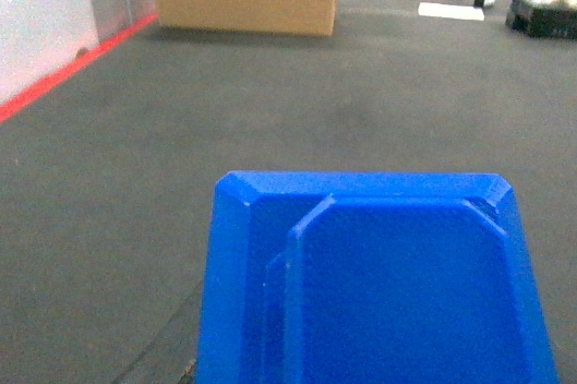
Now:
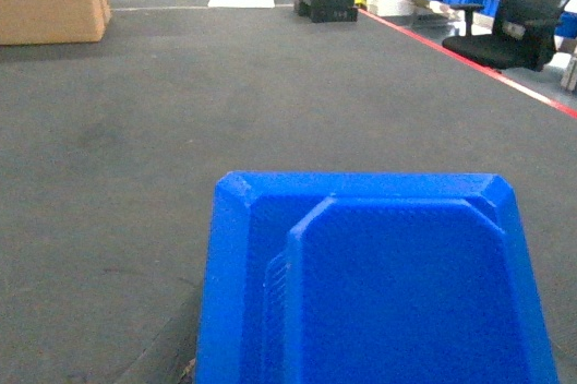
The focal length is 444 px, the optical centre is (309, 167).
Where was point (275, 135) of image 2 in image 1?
[509, 139]
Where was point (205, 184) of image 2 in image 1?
[452, 171]
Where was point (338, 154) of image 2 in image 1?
[576, 166]
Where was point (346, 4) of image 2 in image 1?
[569, 23]
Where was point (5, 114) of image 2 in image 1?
[274, 88]
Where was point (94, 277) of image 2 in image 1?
hidden
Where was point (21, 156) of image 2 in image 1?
[295, 123]
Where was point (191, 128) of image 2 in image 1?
[428, 121]
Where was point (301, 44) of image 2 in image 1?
[519, 57]
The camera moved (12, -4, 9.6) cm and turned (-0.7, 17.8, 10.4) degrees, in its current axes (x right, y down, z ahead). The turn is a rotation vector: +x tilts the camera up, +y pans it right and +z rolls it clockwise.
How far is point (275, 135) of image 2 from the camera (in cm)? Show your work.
Same point in image 1: (509, 139)
Lens distortion: small
Without the rotation = (509, 139) rotated by (0.7, -17.8, -10.4) degrees = (352, 115)
Shift in x = 352 - 275 = 77 px
Pixels from centre = 352 - 309 = 43 px
Depth = (focal length * move right - pixels from centre * move ahead) / shift = (444 * 12 - 43 * 9.6) / 77 = (5328 - 412.8) / 77 = 4915.2 / 77 = 63.8 cm
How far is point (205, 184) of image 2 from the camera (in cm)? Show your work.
Same point in image 1: (452, 171)
Lens distortion: small
Without the rotation = (452, 171) rotated by (0.7, -17.8, -10.4) degrees = (308, 153)
Shift in x = 308 - 205 = 103 px
Pixels from centre = 308 - 309 = -1 px
Depth = (focal length * move right - pixels from centre * move ahead) / shift = (444 * 12 - (-1) * 9.6) / 103 = (5328 - (-9.6)) / 103 = 5337.6 / 103 = 51.8 cm
